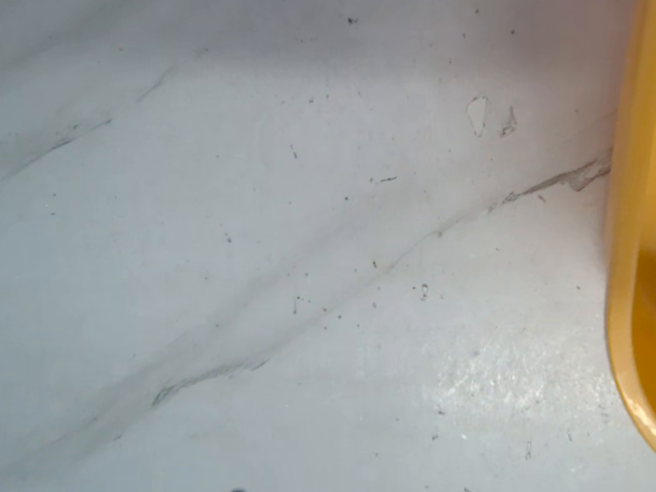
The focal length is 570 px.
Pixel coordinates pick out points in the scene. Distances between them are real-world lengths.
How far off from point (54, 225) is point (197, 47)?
0.085m

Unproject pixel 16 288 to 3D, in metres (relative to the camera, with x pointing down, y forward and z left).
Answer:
(0.013, 0.249, 0.113)

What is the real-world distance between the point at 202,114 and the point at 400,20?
0.075 meters

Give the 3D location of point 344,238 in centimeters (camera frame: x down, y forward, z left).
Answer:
(-0.3, 20.7, -0.8)

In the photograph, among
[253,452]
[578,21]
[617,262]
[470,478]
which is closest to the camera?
[617,262]

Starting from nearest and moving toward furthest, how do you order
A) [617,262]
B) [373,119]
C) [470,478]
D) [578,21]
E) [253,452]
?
[617,262], [578,21], [373,119], [470,478], [253,452]

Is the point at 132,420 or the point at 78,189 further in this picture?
the point at 132,420

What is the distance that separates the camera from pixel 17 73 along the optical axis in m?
0.224

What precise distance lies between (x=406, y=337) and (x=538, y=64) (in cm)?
10.1

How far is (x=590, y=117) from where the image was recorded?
17.1 centimetres

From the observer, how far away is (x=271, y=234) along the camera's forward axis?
0.214 metres

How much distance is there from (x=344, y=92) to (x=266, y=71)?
1.06 inches

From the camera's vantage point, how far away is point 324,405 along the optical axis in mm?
227

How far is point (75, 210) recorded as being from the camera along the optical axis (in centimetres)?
23.3

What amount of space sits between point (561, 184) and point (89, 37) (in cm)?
16.6

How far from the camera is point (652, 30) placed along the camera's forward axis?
0.344ft

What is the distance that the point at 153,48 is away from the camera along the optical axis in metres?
0.208

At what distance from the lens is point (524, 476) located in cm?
21.2

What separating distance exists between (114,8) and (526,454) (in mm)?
206

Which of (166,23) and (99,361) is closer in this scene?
(166,23)

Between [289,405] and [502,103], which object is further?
[289,405]

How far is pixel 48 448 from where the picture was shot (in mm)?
266

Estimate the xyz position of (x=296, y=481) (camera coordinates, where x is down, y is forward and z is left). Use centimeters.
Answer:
(8.5, 23.9, 0.9)
